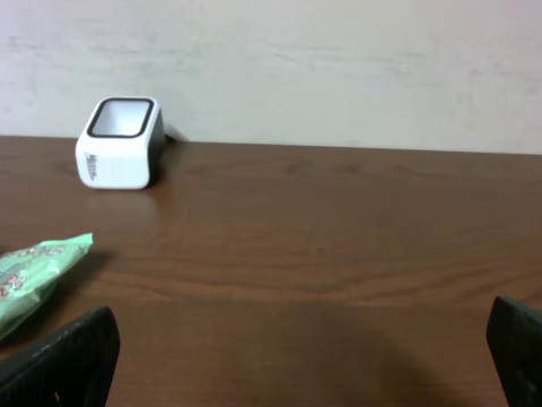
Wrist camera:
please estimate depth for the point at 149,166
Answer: The depth is 46.3 cm.
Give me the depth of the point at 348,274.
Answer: 33.2 cm.
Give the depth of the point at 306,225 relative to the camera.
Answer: Depth: 39.8 cm.
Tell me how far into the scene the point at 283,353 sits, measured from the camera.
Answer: Approximately 26.6 cm.
